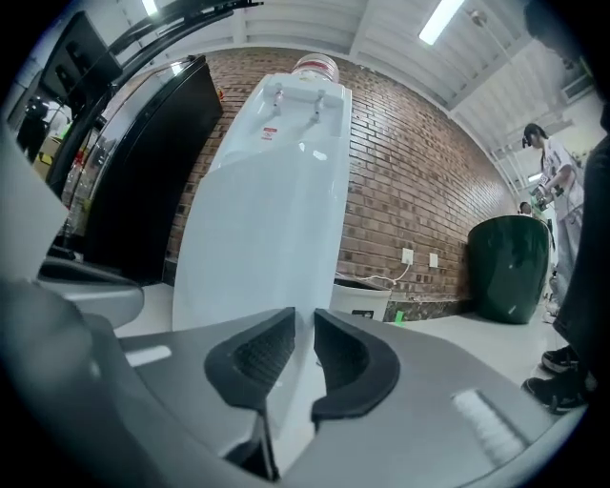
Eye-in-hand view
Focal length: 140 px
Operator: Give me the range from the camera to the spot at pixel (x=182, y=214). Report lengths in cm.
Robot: About 58.1 cm.
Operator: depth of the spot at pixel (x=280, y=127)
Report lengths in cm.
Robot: Roughly 31.0 cm from the viewpoint.
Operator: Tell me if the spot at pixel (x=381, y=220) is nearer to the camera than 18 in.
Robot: no
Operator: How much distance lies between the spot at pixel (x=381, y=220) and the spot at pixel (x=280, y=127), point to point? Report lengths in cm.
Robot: I get 64.5 cm.
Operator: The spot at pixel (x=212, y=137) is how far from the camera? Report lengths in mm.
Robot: Its depth is about 629 mm.
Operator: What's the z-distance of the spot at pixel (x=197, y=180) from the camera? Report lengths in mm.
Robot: 606 mm.
